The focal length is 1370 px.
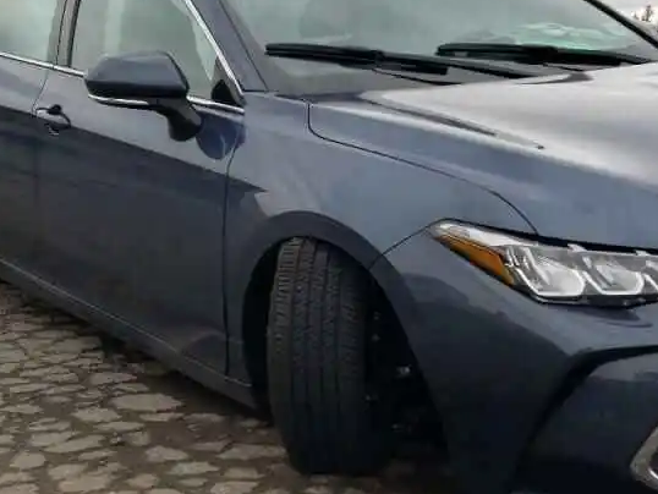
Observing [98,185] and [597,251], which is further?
[98,185]

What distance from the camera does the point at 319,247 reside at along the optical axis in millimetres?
3207

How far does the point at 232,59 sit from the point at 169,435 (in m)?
1.08

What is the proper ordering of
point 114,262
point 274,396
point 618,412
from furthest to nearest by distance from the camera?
point 114,262, point 274,396, point 618,412

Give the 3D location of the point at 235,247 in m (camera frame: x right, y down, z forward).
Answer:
(-0.24, 0.00, 3.48)

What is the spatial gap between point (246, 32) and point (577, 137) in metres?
1.11

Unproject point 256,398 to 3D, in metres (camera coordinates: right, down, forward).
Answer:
(-0.19, 0.40, 3.60)

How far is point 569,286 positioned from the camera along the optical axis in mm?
2712

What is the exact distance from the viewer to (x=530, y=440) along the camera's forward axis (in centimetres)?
280

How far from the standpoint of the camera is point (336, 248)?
3.17 metres

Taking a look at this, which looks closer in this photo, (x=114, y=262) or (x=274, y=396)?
(x=274, y=396)

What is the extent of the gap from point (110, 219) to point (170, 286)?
383mm

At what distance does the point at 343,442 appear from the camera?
10.5 ft

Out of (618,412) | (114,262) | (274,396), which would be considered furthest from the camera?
(114,262)

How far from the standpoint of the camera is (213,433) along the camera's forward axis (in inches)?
154

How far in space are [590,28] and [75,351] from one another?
2098 millimetres

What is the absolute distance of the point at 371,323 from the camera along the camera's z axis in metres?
3.13

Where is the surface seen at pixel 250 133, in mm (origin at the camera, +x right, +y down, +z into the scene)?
(-199, -287, 3497)

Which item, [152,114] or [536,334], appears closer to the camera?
[536,334]

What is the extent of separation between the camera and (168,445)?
3.83 meters

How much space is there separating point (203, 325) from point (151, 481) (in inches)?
17.1

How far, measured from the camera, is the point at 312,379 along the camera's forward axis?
3.20 meters

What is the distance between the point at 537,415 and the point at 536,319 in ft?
0.66
